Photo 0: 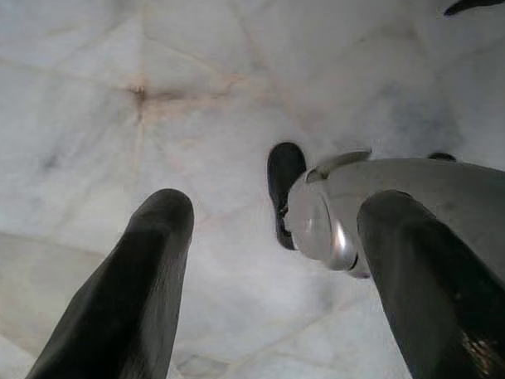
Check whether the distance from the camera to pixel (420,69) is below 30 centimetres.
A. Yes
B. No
B.
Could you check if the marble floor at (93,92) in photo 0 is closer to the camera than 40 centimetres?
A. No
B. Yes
A.
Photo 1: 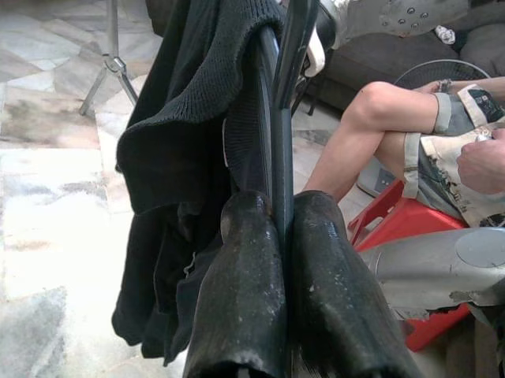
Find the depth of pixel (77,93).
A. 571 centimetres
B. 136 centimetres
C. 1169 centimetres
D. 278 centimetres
B.
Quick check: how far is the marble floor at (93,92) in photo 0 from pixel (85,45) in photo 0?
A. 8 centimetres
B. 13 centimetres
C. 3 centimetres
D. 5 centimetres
A.
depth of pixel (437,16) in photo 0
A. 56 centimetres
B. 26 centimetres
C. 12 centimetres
A.
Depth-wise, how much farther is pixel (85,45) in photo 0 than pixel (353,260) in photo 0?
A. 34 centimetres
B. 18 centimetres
A.
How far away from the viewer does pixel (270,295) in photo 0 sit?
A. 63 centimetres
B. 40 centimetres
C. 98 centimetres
A.
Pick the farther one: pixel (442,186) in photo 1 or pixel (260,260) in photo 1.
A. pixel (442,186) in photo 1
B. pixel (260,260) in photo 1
A.
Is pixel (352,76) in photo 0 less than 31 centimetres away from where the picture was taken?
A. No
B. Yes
A.
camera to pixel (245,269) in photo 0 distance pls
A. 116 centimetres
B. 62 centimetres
B.
